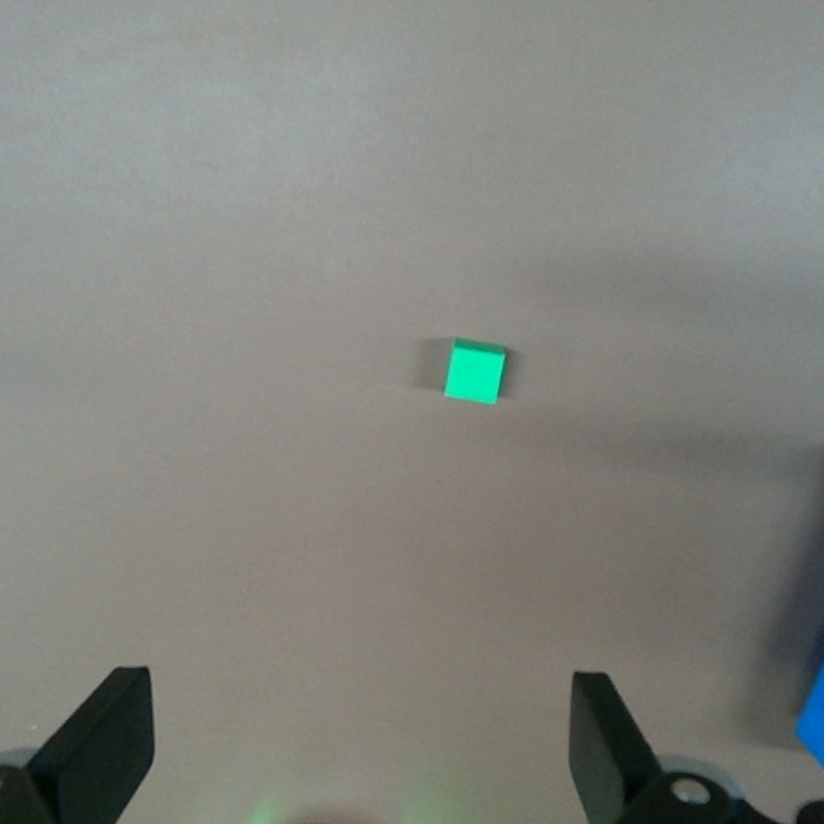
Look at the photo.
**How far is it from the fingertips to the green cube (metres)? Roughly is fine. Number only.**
0.34

